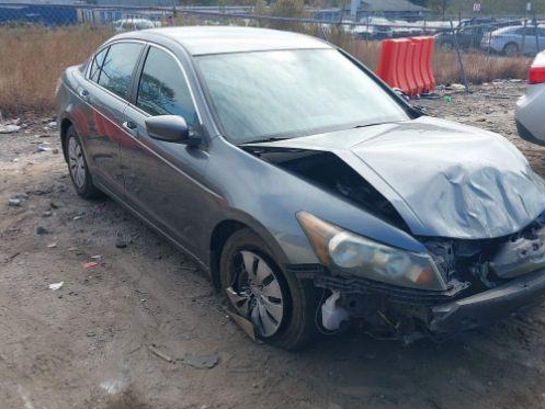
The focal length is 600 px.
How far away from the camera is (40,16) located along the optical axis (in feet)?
42.4

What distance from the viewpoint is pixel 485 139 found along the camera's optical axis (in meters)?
3.92

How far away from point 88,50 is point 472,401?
10.7 metres

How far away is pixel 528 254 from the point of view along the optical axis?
3141 mm

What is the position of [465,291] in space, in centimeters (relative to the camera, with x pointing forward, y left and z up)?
(303, -99, -44)

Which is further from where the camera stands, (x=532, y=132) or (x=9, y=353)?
(x=532, y=132)

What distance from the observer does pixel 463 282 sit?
3.04 m

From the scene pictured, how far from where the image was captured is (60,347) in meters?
3.69

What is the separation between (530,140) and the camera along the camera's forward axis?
676cm

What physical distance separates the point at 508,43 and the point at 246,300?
1891 cm

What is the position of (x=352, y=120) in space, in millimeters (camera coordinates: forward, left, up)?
(4262, -572, 603)

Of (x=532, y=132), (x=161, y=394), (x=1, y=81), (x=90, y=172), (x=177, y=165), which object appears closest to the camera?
(x=161, y=394)

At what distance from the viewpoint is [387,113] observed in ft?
14.8

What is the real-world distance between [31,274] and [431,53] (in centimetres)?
1108

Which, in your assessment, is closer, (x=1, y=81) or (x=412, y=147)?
(x=412, y=147)

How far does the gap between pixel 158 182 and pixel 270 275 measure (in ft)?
4.48

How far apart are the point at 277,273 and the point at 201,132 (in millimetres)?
1119

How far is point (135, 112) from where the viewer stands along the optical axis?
15.1 ft

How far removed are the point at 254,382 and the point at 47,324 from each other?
4.97 feet

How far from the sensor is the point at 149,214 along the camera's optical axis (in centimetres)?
457

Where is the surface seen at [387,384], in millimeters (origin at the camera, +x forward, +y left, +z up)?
(3239, -626, -977)

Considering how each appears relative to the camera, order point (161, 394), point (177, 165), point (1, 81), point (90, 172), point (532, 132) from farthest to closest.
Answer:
1. point (1, 81)
2. point (532, 132)
3. point (90, 172)
4. point (177, 165)
5. point (161, 394)

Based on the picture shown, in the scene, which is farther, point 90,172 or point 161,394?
point 90,172
